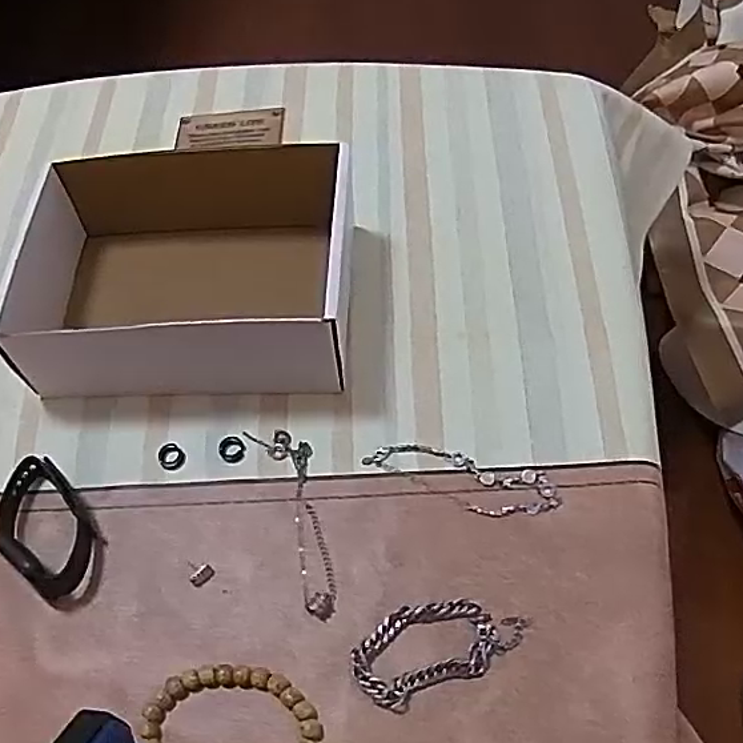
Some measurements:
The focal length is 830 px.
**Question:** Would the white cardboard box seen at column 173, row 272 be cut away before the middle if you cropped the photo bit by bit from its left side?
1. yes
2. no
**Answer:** 1

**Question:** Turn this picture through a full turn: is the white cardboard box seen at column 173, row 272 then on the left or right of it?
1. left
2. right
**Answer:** 1

